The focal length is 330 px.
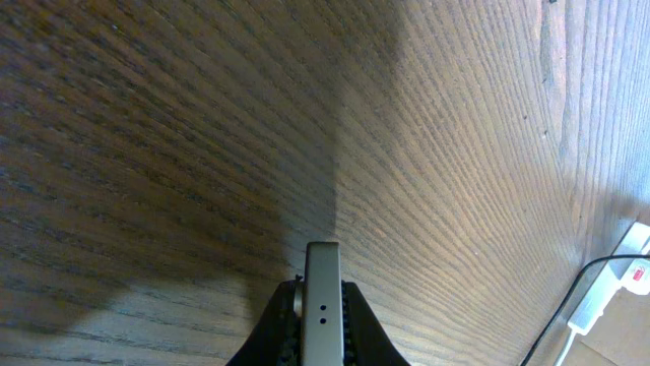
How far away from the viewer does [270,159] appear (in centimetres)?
8.5

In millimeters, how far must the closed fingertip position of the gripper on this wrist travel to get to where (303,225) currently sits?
23

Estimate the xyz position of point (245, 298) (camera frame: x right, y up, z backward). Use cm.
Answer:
(-2.5, -3.4, -9.9)

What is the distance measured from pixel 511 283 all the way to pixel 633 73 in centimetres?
17.7

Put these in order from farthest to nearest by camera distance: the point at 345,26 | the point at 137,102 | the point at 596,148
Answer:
the point at 596,148, the point at 345,26, the point at 137,102

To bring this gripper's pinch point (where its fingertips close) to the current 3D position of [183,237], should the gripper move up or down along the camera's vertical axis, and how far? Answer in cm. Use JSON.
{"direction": "up", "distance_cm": 2.1}

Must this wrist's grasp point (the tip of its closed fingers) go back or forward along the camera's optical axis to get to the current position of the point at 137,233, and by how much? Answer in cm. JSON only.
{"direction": "back", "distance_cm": 2.3}

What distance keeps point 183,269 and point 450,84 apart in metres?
0.104

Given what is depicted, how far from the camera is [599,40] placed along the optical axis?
17.8cm

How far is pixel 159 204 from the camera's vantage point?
0.073 meters

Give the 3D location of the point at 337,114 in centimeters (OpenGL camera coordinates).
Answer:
(0.3, 1.9, -9.3)

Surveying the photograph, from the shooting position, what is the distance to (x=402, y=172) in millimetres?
120

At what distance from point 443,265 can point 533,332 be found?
13.22 inches

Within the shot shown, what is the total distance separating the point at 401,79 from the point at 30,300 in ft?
0.347

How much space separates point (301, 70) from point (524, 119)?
0.132 metres

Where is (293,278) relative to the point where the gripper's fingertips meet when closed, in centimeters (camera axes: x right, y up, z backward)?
(-1.0, 0.3, -1.2)

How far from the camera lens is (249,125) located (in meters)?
0.078

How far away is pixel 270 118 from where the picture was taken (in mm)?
81

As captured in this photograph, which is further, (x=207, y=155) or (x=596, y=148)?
(x=596, y=148)

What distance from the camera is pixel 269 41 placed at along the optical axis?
0.240 ft

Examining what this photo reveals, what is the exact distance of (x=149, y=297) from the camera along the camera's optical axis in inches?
3.15

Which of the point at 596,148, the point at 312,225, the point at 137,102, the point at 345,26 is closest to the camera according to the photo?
the point at 137,102

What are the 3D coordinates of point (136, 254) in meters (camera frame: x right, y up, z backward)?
(-0.043, -0.016, -0.074)

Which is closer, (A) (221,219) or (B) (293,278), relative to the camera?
(A) (221,219)

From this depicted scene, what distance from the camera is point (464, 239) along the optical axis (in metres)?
0.175

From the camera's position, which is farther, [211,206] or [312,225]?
[312,225]
